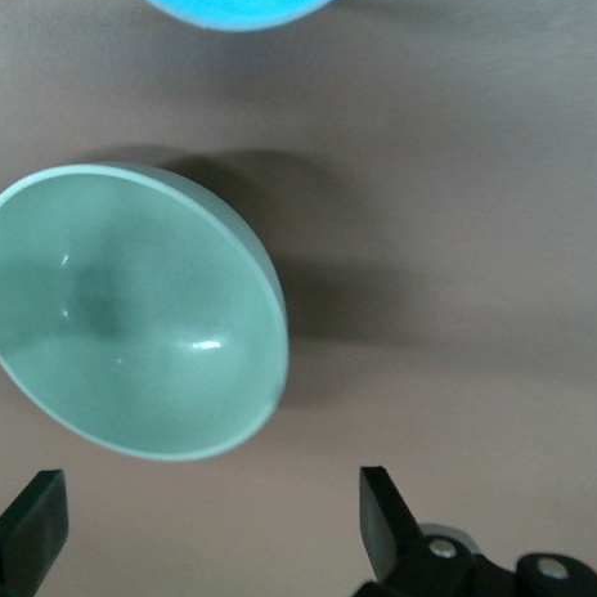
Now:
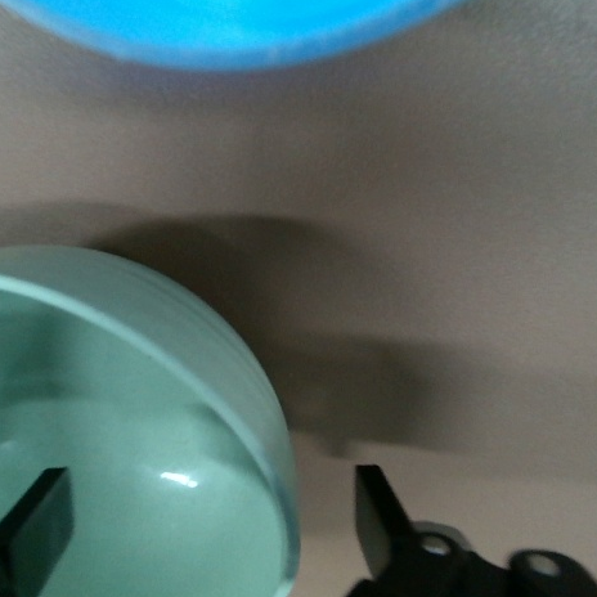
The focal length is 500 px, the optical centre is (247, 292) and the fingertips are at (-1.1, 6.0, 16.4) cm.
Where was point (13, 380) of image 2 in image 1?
[91, 264]
